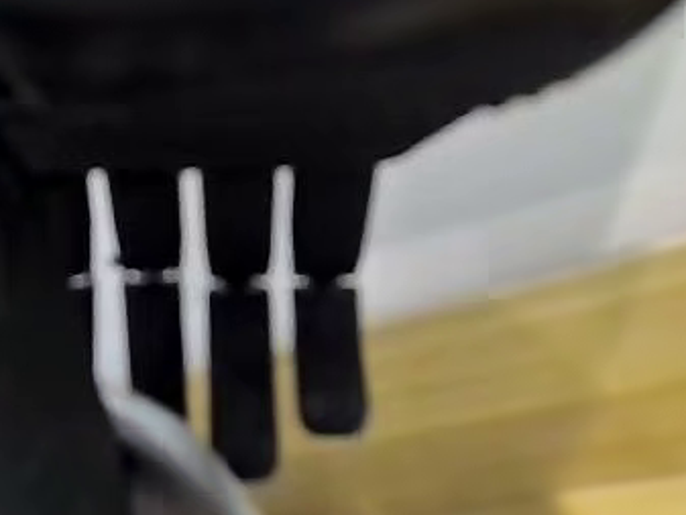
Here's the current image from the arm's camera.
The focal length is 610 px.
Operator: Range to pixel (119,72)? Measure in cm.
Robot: Estimated at 4.8 centimetres.
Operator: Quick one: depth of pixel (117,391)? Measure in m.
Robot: Around 0.098 metres.
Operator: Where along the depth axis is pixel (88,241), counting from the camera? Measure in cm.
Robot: The camera is 10.9 centimetres from pixel (88,241).
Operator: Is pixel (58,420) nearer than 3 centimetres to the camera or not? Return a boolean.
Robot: false
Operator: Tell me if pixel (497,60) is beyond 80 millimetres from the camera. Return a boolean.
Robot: false
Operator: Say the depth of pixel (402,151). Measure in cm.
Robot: 7.3 centimetres or so.
